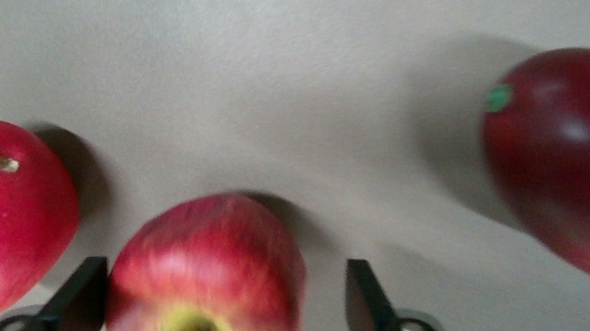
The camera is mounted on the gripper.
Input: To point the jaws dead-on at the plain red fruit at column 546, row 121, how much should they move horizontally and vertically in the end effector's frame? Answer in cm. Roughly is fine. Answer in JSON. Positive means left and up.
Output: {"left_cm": -9, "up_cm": 7}
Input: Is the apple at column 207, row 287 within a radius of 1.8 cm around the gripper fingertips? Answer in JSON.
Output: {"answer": false}
